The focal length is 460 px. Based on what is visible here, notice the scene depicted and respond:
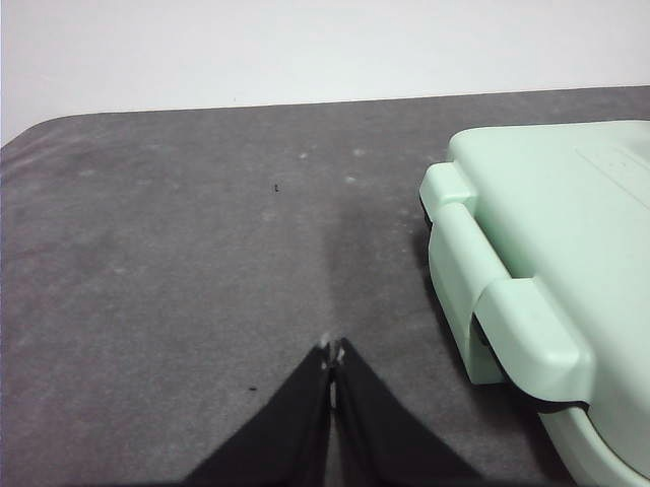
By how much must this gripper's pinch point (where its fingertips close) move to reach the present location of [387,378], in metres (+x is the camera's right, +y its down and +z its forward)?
(0.030, 0.046, 0.136)

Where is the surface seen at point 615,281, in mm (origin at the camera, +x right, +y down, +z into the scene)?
(113, 15, 185)

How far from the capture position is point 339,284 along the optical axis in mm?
329

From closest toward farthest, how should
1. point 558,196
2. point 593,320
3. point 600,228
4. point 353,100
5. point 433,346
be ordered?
point 593,320
point 600,228
point 558,196
point 433,346
point 353,100

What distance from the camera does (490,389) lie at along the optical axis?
0.251 m

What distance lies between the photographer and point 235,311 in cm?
30.8

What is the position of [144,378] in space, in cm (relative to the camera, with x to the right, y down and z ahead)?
(-10.7, 7.7, 26.4)

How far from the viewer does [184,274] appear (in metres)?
0.343

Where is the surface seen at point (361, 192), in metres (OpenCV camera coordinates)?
(0.027, -0.050, 0.445)

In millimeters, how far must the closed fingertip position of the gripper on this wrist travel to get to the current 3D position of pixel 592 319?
107

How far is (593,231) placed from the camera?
21.5cm

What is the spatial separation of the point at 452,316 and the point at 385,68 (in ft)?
1.683

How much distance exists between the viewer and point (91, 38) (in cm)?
61.2

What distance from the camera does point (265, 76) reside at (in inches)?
25.98

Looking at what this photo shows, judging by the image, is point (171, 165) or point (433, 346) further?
point (171, 165)

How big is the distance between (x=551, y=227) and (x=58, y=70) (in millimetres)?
667

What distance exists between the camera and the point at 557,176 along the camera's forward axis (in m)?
0.264

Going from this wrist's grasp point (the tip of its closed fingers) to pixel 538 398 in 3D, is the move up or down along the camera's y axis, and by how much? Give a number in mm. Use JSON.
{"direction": "down", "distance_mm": 28}

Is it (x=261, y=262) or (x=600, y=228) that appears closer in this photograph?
(x=600, y=228)

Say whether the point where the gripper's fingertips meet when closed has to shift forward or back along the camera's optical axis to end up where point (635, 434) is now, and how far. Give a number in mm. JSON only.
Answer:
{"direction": "forward", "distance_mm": 25}

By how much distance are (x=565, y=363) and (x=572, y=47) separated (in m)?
0.670

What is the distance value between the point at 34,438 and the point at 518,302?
0.797 feet

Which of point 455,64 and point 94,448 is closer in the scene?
point 94,448

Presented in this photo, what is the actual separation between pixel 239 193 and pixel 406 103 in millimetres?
337

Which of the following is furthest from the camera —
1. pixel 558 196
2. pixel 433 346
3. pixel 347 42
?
pixel 347 42

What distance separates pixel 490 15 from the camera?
0.648m

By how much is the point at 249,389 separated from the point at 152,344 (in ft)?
0.241
